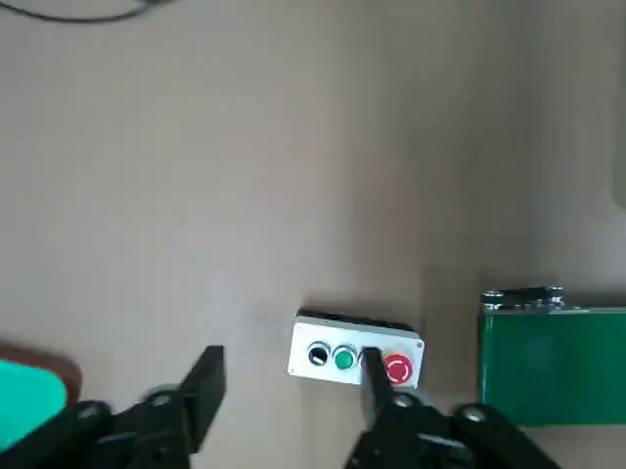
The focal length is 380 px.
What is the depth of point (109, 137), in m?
0.527
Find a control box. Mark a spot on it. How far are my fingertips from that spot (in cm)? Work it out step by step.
Where the fingertips would meet: pixel (294, 362), depth ≈ 15.6 cm
Control box: pixel (329, 342), depth ≈ 48.5 cm
Forward = object depth − fingertip depth = 48.5 − 15.6 = 32.9 cm
Right of the fingertips ≈ 2.7 cm
Down from the fingertips ≈ 8.1 cm
Straight-line distance = √(forward² + right² + down²) = √(32.9² + 2.7² + 8.1²) = 34.0 cm
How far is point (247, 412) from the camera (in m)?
0.563
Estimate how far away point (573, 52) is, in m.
0.519
